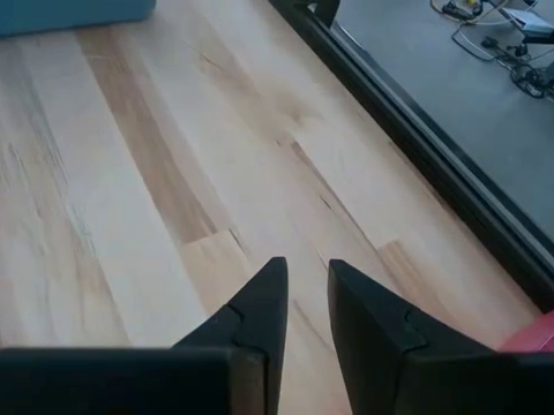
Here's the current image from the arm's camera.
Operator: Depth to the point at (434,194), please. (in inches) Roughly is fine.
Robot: I'd say 13 in.
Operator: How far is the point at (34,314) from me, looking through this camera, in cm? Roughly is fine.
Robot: The camera is 19 cm from the point at (34,314).
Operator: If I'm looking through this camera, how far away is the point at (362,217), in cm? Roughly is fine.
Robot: Its depth is about 29 cm.
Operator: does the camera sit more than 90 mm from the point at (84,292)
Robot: Yes
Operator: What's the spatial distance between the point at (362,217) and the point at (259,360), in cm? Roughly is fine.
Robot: 24 cm
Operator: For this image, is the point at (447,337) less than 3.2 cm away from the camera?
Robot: No
